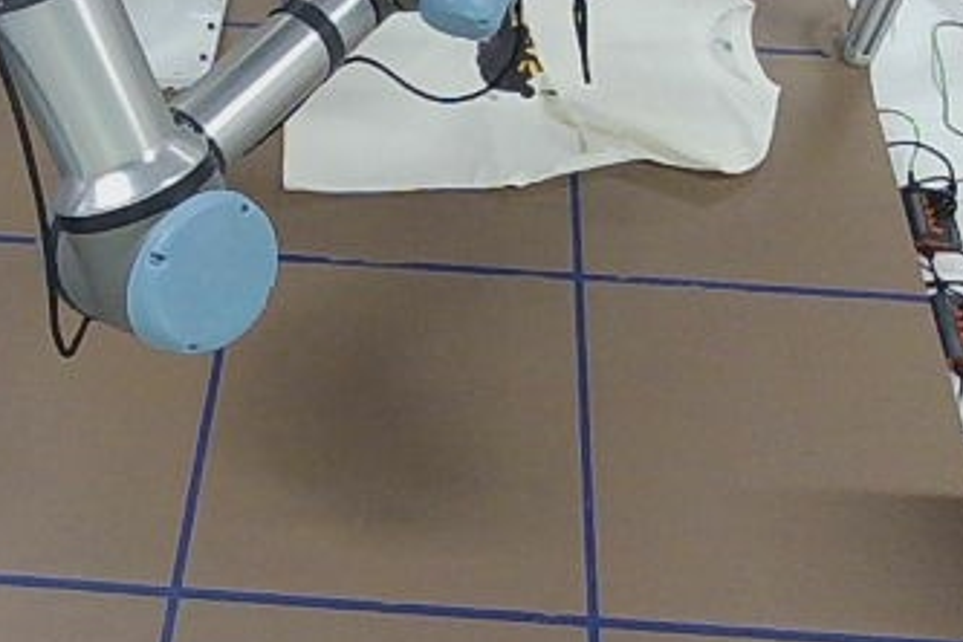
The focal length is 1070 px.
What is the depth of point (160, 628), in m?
1.00
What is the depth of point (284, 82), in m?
0.94
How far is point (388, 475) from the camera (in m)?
1.09
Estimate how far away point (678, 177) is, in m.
1.32
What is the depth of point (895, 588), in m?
1.03
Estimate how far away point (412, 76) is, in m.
1.42
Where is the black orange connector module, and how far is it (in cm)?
(932, 215), 137.9 cm
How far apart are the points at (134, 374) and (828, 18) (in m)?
1.06
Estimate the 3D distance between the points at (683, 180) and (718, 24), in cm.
30.1
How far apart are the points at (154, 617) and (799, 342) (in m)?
0.75
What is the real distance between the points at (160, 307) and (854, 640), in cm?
72.9
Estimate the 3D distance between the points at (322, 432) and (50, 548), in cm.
29.2
